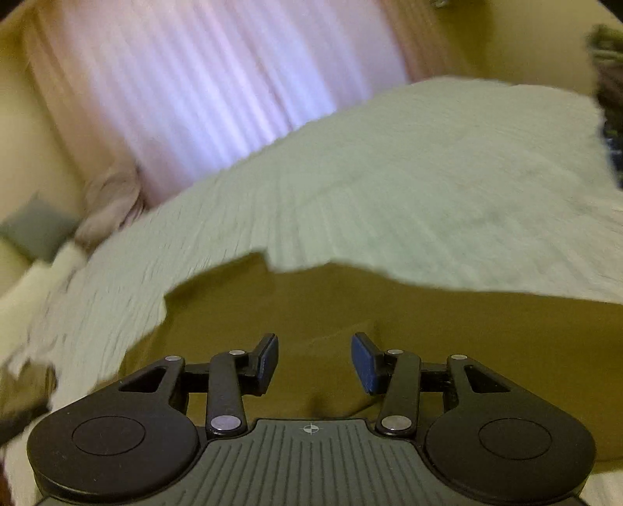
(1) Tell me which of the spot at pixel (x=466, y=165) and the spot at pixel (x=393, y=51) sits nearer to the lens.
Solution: The spot at pixel (x=466, y=165).
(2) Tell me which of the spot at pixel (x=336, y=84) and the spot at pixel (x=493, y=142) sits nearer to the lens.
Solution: The spot at pixel (x=493, y=142).
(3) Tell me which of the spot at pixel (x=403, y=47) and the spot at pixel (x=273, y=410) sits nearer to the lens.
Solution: The spot at pixel (x=273, y=410).
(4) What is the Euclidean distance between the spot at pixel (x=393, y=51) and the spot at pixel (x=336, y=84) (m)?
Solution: 0.42 m.
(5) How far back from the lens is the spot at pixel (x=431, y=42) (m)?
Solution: 1.24 m.
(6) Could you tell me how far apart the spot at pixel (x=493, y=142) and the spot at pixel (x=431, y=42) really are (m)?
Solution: 1.52 m.
